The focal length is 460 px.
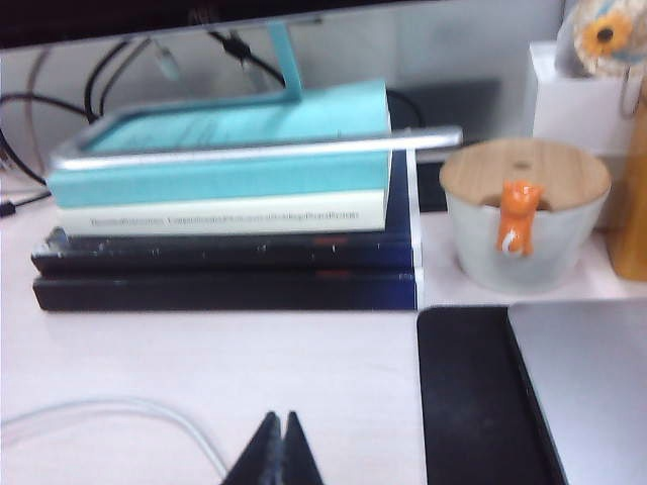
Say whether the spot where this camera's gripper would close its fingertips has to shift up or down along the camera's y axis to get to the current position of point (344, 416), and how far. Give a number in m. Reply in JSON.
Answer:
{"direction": "down", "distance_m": 0.061}

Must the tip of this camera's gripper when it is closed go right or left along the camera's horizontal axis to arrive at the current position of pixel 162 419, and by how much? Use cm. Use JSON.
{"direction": "left", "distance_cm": 8.7}

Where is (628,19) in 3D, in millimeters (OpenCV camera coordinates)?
(196, -145, 300)

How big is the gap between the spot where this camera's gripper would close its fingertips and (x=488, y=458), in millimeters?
171

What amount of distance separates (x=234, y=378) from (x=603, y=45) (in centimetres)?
32.6

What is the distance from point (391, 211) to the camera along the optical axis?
34.3cm

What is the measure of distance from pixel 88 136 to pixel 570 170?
38.0 centimetres

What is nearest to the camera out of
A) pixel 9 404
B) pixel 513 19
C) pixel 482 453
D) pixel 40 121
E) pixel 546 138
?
pixel 482 453

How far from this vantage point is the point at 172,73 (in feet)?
1.49

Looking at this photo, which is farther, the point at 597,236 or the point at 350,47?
the point at 350,47

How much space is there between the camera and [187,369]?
0.30 meters

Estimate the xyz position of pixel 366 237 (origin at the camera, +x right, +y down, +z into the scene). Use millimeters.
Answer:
(26, -2, 320)

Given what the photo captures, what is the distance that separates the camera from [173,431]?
25.8 centimetres

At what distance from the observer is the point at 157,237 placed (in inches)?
13.75

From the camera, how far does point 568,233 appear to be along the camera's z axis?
284 mm

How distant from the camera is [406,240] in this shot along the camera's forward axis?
31.3 centimetres

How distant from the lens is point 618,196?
337mm

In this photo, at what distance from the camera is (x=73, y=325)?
0.34 meters

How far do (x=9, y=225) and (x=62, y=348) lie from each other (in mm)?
253

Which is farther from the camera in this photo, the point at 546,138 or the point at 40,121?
the point at 40,121

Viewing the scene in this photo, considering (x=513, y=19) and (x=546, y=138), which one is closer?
(x=546, y=138)

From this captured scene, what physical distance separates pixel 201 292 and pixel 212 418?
0.331 feet

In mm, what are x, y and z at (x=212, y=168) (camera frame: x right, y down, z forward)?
(-84, -53, 332)

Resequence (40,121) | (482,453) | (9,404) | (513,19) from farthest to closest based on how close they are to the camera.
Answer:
(40,121)
(513,19)
(9,404)
(482,453)

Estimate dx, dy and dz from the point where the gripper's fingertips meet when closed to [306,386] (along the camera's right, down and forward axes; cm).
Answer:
(-0.5, 5.0, 18.0)

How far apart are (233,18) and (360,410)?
276 millimetres

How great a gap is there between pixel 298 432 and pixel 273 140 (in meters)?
0.28
